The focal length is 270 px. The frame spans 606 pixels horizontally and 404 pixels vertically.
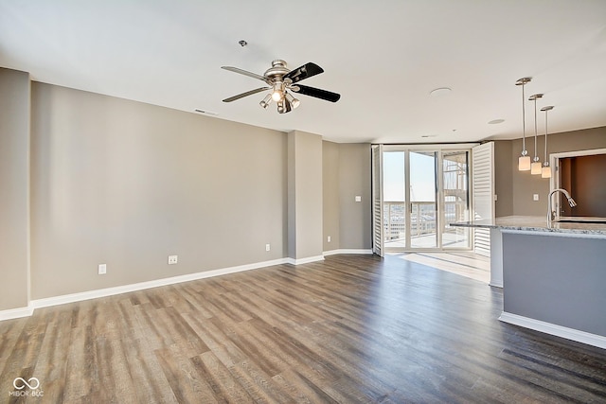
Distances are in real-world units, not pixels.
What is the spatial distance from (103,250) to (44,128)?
157 cm

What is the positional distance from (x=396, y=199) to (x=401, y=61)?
163 inches

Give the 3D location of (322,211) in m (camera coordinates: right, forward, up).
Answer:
(0.41, 5.82, -0.20)

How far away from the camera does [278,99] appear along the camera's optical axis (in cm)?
252

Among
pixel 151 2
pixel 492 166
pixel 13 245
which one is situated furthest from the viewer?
pixel 492 166

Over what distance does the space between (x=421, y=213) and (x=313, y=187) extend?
2.74m

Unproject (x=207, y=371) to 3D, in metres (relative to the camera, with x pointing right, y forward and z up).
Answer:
(-0.68, 1.95, -1.21)

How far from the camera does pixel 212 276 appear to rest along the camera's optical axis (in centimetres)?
438

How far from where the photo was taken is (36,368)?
6.49 feet

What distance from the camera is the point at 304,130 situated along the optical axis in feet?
16.9

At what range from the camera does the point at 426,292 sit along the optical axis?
3576 mm

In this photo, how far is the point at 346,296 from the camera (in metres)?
3.47

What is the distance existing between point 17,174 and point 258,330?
9.82 ft

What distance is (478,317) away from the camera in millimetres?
2830

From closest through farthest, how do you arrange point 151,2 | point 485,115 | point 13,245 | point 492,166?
1. point 151,2
2. point 13,245
3. point 485,115
4. point 492,166

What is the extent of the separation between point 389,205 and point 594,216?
14.2 ft

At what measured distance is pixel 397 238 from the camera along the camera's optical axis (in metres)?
6.42

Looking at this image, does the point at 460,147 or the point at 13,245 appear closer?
the point at 13,245

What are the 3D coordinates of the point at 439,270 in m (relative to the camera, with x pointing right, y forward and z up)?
(2.37, 4.71, -1.18)

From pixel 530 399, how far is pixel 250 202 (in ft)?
13.6

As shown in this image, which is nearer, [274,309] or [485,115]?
[274,309]

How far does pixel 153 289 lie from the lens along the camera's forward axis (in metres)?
3.74

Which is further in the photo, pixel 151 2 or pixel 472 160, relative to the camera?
pixel 472 160
